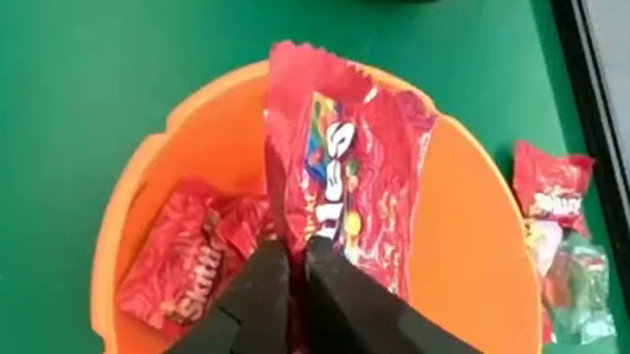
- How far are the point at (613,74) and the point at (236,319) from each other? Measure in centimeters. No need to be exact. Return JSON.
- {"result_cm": 222}
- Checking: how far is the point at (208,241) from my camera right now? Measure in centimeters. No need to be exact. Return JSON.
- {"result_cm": 28}
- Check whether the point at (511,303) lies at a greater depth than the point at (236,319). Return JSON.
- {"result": true}
